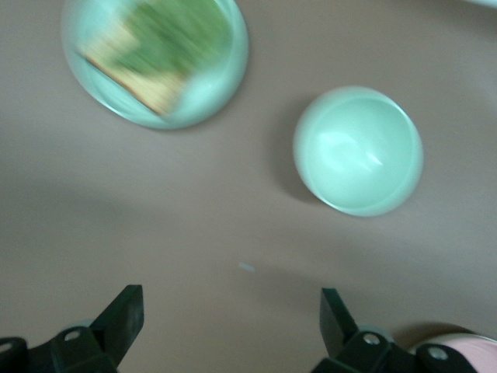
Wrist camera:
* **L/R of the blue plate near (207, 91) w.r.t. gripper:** left
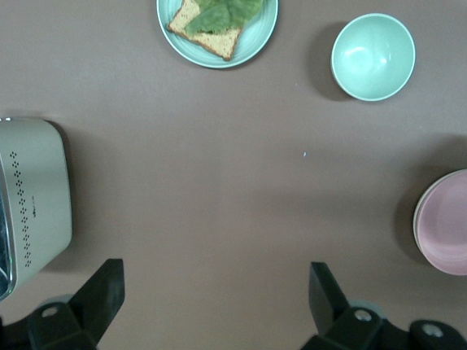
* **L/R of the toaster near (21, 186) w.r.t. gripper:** left
